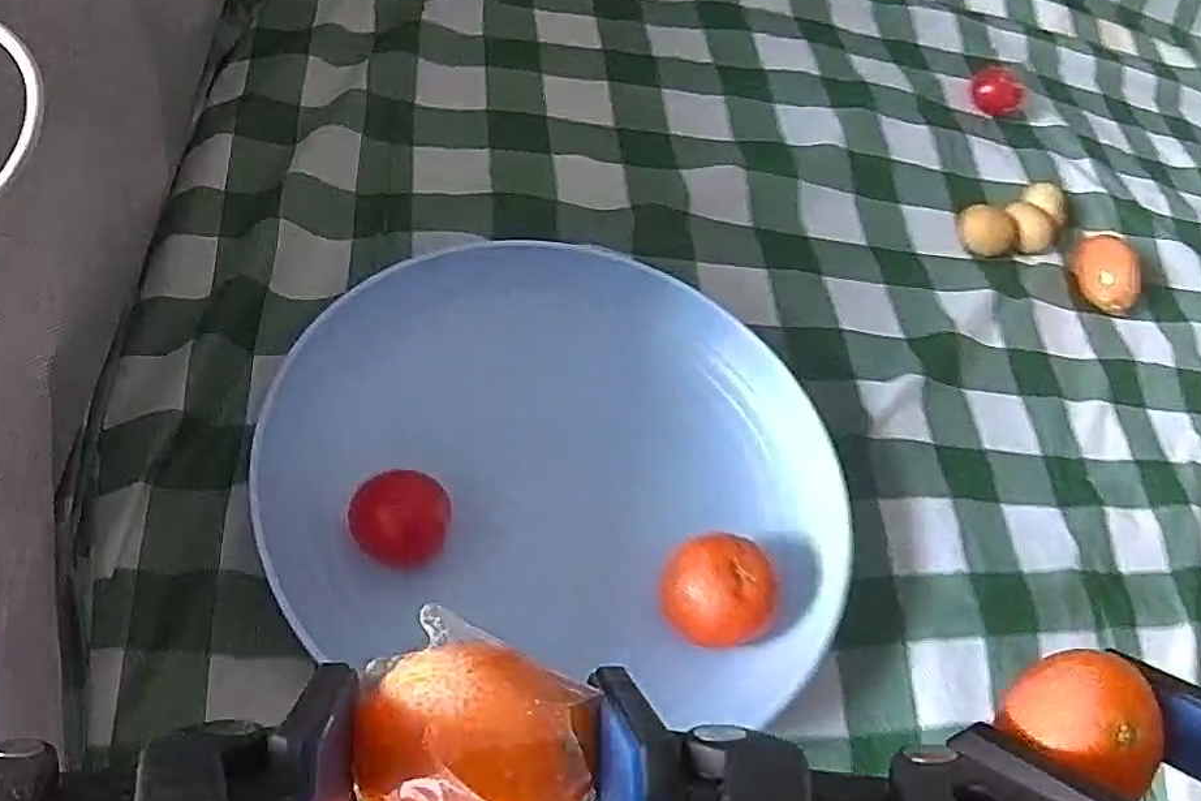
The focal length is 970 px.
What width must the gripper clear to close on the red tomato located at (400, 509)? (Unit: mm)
30 mm

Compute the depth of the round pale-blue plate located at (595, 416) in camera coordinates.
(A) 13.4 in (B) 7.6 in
(A)

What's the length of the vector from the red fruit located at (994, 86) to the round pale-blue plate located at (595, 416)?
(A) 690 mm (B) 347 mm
(B)

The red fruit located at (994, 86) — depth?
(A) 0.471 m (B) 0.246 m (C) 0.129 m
(A)

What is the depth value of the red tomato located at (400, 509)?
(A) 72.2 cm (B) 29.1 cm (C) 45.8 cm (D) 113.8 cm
(B)

